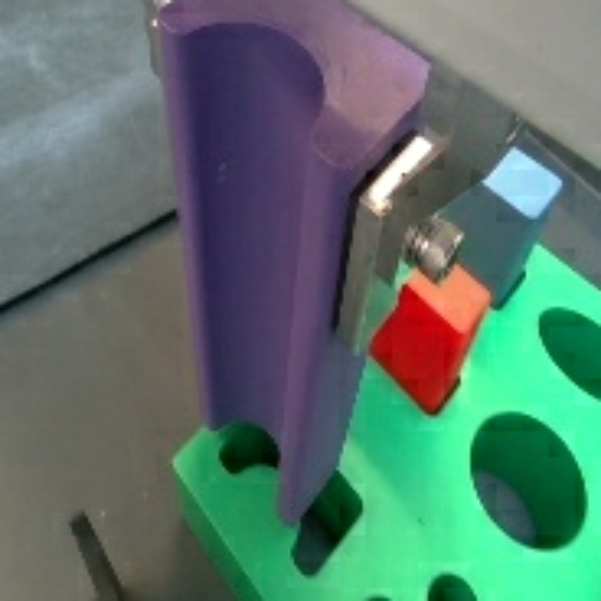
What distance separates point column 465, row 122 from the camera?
10.1 cm

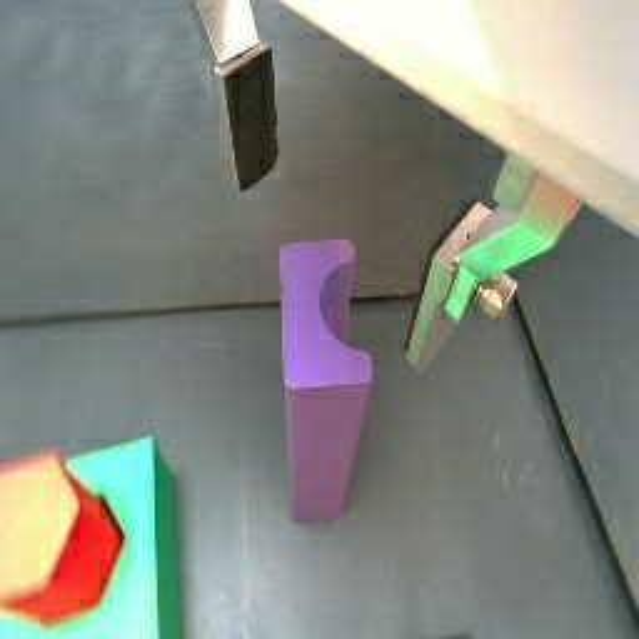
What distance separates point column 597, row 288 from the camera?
30.9 cm

